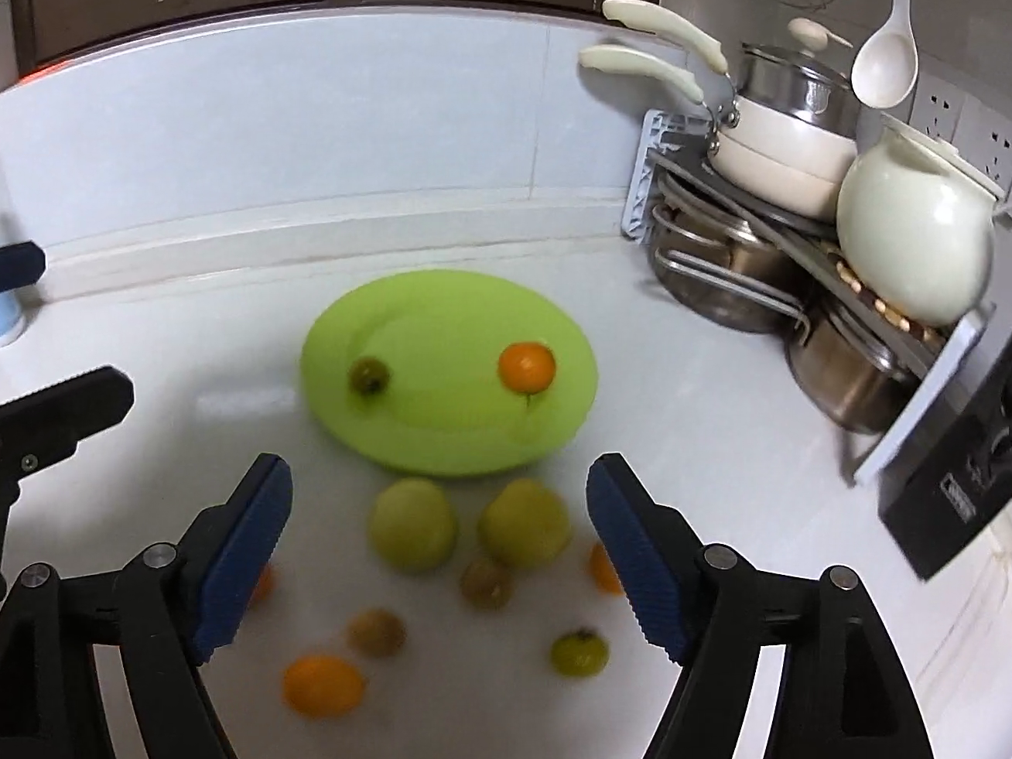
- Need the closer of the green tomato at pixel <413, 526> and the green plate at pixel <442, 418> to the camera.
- The green tomato is closer to the camera.
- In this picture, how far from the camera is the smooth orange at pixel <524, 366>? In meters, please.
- The depth is 0.323 m.
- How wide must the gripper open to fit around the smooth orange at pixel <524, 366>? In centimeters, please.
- About 4.0 cm across.
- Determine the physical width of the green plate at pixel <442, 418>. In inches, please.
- Just about 8.5 in.
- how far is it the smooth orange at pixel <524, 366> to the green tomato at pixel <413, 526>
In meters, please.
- Looks like 0.143 m.
